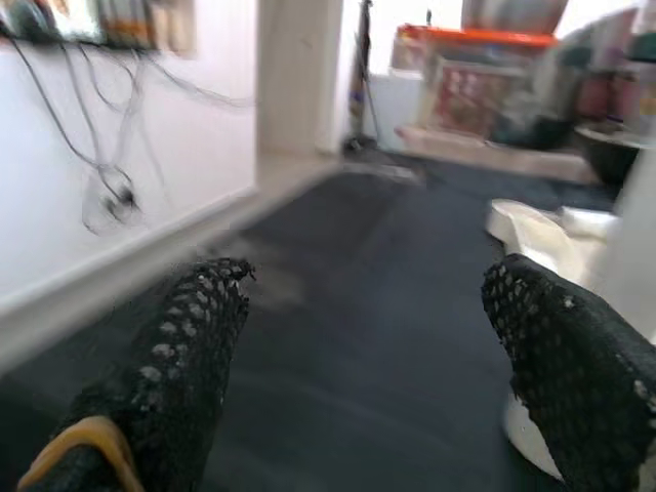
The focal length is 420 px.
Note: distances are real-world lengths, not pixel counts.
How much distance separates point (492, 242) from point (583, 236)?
0.086m

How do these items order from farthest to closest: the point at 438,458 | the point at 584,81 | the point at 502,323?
the point at 584,81
the point at 438,458
the point at 502,323

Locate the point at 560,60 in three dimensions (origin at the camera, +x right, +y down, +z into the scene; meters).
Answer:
(0.539, -0.422, 0.976)

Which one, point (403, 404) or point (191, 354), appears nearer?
point (191, 354)

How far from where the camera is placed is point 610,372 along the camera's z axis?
2.47 inches

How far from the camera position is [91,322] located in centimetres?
27.9

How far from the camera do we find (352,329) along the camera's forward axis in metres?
0.294

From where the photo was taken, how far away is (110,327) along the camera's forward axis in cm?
27.5

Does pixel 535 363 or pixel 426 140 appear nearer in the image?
pixel 535 363

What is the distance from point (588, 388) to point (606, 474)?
0.012m

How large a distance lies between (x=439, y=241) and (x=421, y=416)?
0.249m

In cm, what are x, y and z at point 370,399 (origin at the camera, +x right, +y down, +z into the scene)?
(2.3, 8.9, 23.4)

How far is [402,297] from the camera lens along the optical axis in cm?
33.8

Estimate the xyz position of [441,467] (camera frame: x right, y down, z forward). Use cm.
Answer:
(5.3, 10.7, 19.7)

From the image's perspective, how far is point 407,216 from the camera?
1.663 feet

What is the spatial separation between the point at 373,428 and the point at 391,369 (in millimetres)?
49

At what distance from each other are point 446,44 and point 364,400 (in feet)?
3.416

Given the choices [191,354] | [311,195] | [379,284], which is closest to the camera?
[191,354]

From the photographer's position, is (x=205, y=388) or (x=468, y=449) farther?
(x=468, y=449)

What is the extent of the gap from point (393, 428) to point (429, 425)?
0.021 m

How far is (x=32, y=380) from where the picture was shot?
0.228m

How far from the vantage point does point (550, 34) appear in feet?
3.242

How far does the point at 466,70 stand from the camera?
104.3 centimetres
